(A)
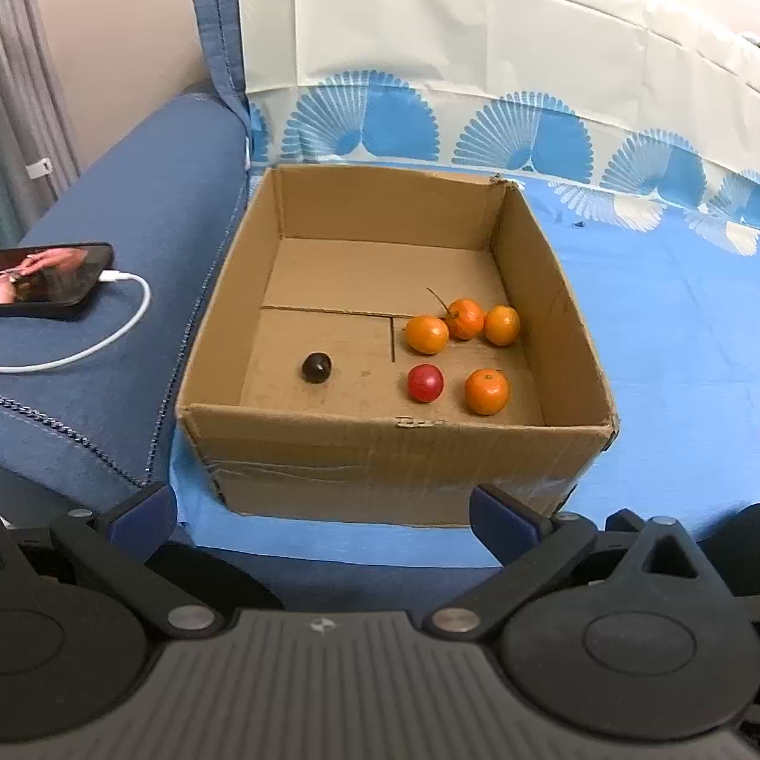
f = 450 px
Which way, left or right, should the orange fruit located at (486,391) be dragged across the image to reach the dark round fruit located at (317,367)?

left

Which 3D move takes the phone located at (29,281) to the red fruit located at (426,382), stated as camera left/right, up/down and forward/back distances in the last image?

right: 31.2 cm, down: 7.9 cm, forward: 7.8 cm

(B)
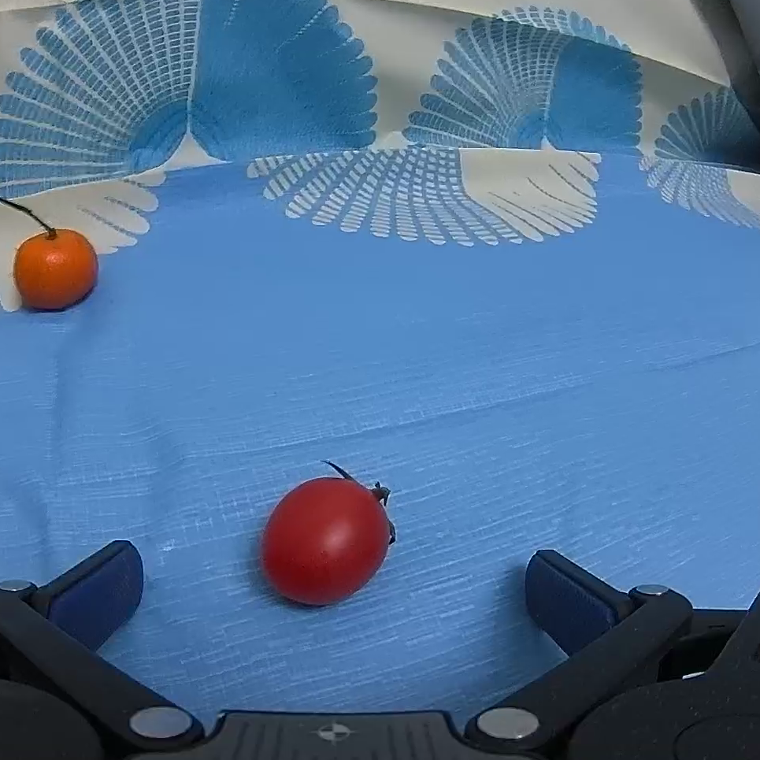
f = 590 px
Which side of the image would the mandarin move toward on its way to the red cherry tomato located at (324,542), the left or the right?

right

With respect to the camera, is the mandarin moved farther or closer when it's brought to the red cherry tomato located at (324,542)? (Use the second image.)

closer

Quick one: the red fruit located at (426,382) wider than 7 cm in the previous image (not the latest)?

no

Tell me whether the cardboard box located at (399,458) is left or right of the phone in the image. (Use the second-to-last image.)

right

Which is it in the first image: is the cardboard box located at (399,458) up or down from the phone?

down

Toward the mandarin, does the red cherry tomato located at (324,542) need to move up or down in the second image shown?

up

